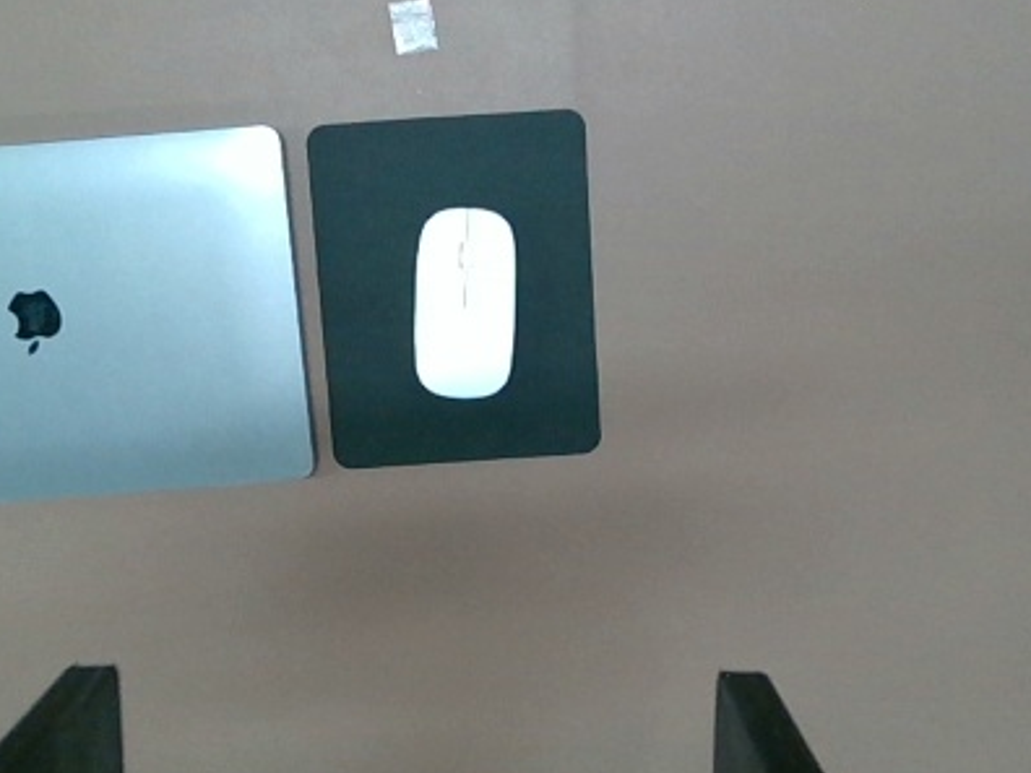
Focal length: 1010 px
To guard the white mouse against a sideways collision with the laptop, on which side of the white mouse should a bumper go, right or left? -> left
Measuring horizontal pixel position from the image's left edge, is the laptop farther from that edge than the white mouse? -> no
